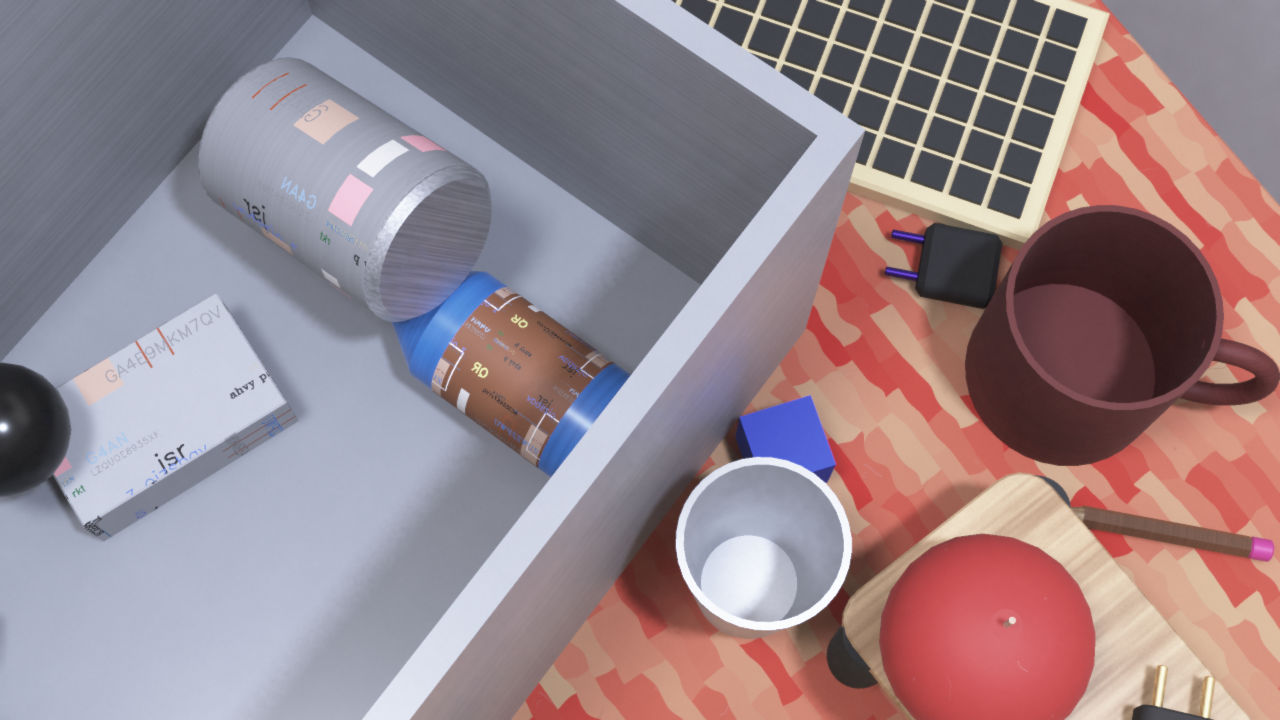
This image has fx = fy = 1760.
Operator: What depth would a depth sensor at the camera report for the block @ (787, 436)? Report lengths in m.
Robot: 0.773 m
Operator: How far does the mug @ (1102, 337) lie from the point of view of this shot? Report lengths in m.
Robot: 0.818 m
Operator: Which has the lower depth value, pixel (636, 411) or the bottle @ (511, 369)?
Robot: pixel (636, 411)
Operator: Depth check: is pixel (497, 179) in front of pixel (53, 90) from the camera's point of view? Write 1 for yes and 0 for no.
Robot: 0
Operator: Please tell me whether pixel (153, 253) or the can @ (345, 188) is farther from the camera.
Robot: pixel (153, 253)
Operator: How far does pixel (1039, 210) lie from the point of view of this shot? Report lengths in m.
Robot: 0.827 m
